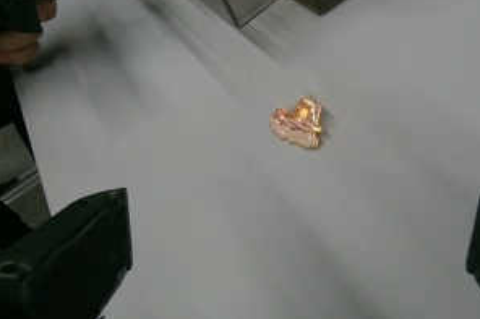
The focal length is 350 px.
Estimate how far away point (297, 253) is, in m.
0.182
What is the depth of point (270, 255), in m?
0.186
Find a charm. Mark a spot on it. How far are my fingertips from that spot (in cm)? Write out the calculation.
Where the fingertips would meet: at (289, 193), depth ≈ 11.2 cm
Charm: at (297, 122), depth ≈ 21.5 cm
Ahead = object depth − fingertip depth = 21.5 − 11.2 = 10.3 cm
Right of the fingertips ≈ 1.3 cm
Down from the fingertips ≈ -3.8 cm
Straight-line distance = √(ahead² + right² + down²) = √(10.3² + 1.3² + (-3.8)²) = 11.1 cm
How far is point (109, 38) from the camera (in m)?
0.343
